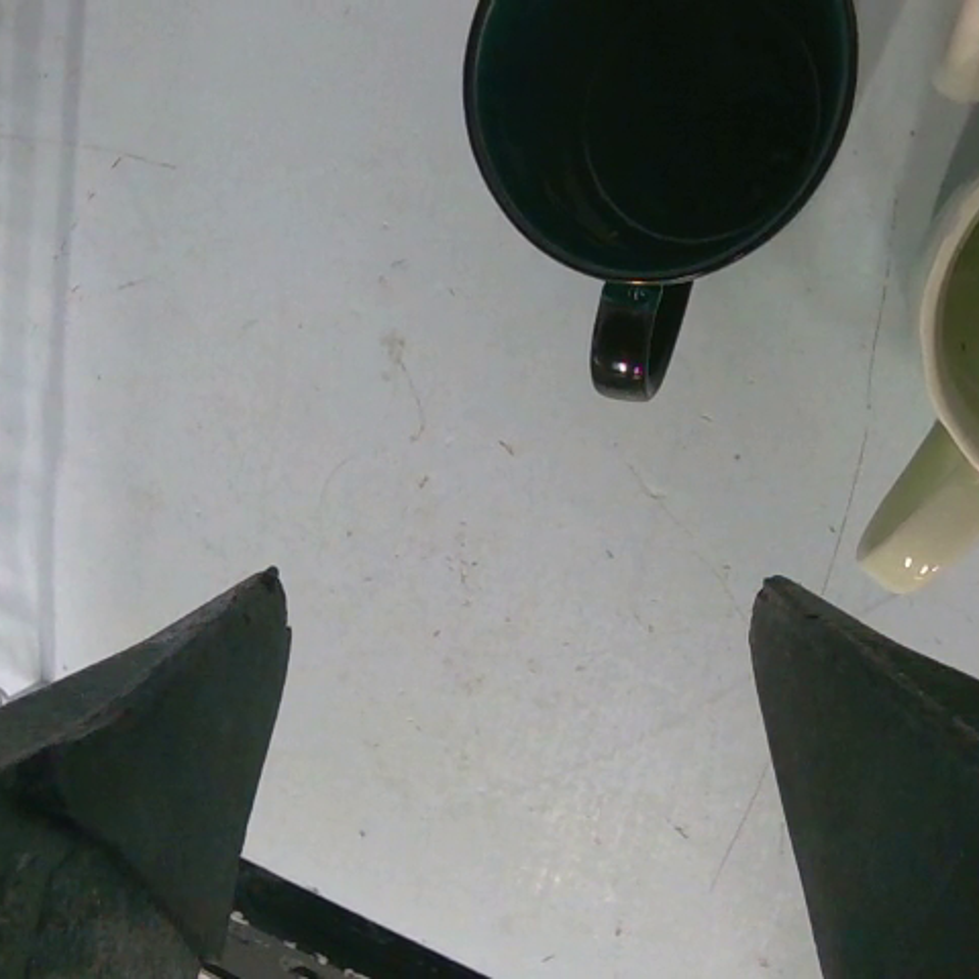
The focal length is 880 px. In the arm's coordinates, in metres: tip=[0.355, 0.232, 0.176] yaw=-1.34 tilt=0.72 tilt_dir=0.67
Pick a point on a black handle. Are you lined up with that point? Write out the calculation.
Black handle: pixel (637, 325)
Going straight down, the gripper lands at: (689, 425)
Error right in the image ≈ -0.002 m
Error up in the image ≈ 0.039 m
Image right, in the arm's axes = (cos(yaw), sin(yaw)) = (cos(-1.34), sin(-1.34)) = (0.229, -0.973)
Image up, in the arm's axes = (-sin(yaw), cos(yaw)) = (0.973, 0.229)
Move = error right × image right + error up × image up = -0.002 × (0.229, -0.973) + 0.039 × (0.973, 0.229) = (0.037, 0.011) m
New position = tip + move = (0.355, 0.232) + (0.037, 0.011) = (0.392, 0.243) m
Distance to move = √(0.037² + 0.011²) = 0.039 m
Lined up (within 0.02 m)? 0.039 ≥ 0.02, so no
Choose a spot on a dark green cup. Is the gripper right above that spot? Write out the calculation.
Dark green cup: pixel (655, 107)
Going straight down, the gripper lands at: (689, 425)
Error right in the image ≈ -0.013 m
Error up in the image ≈ 0.100 m
Image right, in the arm's axes = (cos(yaw), sin(yaw)) = (cos(-1.34), sin(-1.34)) = (0.229, -0.973)
Image up, in the arm's axes = (-sin(yaw), cos(yaw)) = (0.973, 0.229)
Move = error right × image right + error up × image up = -0.013 × (0.229, -0.973) + 0.100 × (0.973, 0.229) = (0.094, 0.036) m
New position = tip + move = (0.355, 0.232) + (0.094, 0.036) = (0.449, 0.268) m
Distance to move = √(0.094² + 0.036²) = 0.101 m
Lined up (within 0.02 m)? 0.101 ≥ 0.02, so no
